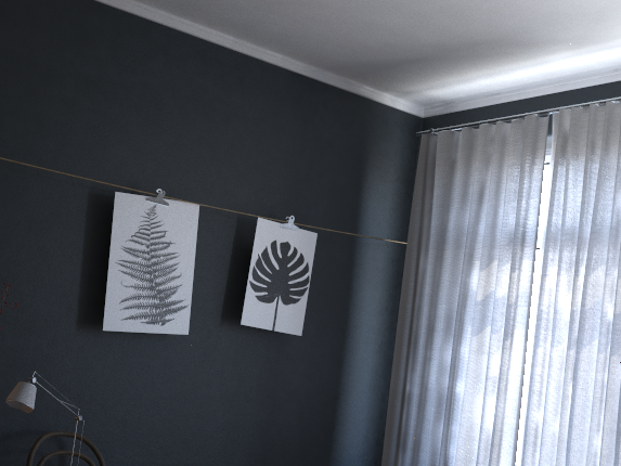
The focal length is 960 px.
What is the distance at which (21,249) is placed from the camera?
4345 millimetres

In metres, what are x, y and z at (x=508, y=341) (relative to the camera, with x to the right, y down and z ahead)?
(1.00, 0.55, 4.83)

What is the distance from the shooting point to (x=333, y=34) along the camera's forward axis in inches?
191

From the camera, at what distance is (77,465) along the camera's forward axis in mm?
4461

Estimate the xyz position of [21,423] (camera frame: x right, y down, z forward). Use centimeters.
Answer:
(-131, 86, 430)

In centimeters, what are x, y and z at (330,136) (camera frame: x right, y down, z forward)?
(11, -55, 548)

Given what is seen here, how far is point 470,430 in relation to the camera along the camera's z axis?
16.2ft

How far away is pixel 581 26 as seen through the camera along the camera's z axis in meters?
4.37

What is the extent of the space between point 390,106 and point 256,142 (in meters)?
1.02

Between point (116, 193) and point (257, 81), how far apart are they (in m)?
1.09

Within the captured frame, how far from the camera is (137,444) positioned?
15.3ft

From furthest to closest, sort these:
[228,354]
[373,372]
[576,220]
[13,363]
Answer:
1. [373,372]
2. [228,354]
3. [576,220]
4. [13,363]

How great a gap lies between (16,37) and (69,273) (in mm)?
1093

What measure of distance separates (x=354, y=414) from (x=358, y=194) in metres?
1.28

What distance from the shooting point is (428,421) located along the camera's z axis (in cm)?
522

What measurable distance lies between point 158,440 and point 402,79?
7.79 feet

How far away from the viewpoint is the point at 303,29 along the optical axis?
4831mm

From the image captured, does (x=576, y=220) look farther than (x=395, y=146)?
No

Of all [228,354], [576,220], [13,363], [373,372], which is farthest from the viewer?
[373,372]

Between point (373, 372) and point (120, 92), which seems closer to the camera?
point (120, 92)

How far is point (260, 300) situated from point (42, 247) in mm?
1178

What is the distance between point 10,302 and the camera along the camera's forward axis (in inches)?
169

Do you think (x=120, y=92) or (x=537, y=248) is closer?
(x=120, y=92)
